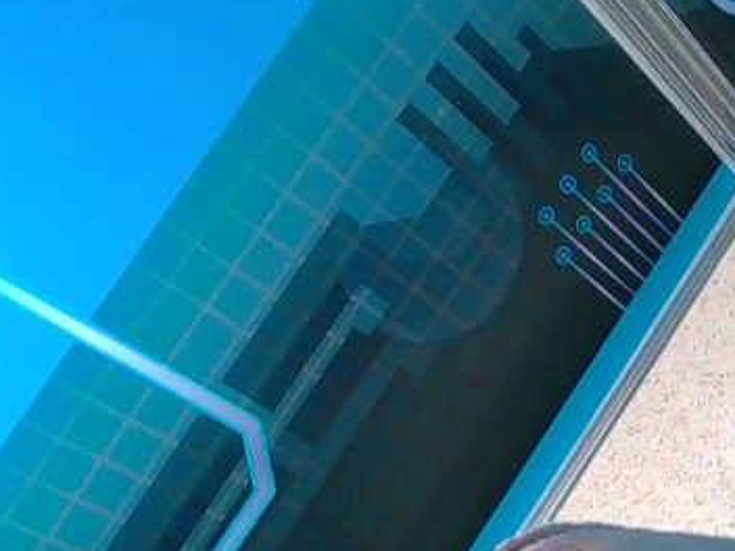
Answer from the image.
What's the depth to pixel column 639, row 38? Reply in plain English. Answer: Close to 75.4 cm.
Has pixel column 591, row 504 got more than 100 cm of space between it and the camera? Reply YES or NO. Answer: NO.
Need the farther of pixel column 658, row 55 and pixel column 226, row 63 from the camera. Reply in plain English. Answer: Pixel column 658, row 55.
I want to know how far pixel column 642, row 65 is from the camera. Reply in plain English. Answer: Somewhere near 77.0 cm.
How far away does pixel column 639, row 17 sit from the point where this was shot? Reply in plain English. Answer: Close to 74.4 cm.
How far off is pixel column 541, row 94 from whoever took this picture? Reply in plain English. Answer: About 74.6 cm from the camera.
